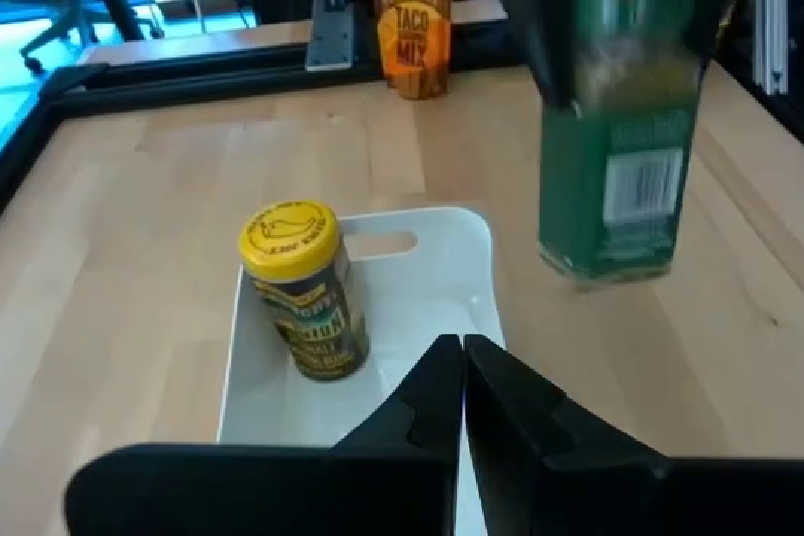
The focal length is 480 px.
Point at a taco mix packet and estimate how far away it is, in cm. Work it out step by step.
Pixel: (416, 27)
Opposite edges: (380, 49), (450, 49)
Span in pixels = 450 - 380 = 70 px
Actual span ≈ 6.9 cm
Distance = focal length × actual span / span in pixels = 480 × 6.9 / 70 = 47.3 cm
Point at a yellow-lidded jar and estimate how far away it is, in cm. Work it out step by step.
Pixel: (302, 291)
Opposite edges: (263, 301), (348, 281)
Span in pixels = √((348 - 263)² + (301 - 281)²) = 87 px
Actual span ≈ 4.3 cm
Distance = focal length × actual span / span in pixels = 480 × 4.3 / 87 = 23.7 cm
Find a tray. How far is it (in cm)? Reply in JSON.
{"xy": [428, 304], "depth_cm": 32.9}
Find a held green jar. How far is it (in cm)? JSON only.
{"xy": [618, 142], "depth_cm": 16.6}
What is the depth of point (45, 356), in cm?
33.0
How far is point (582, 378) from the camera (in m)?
0.291
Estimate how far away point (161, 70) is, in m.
0.548
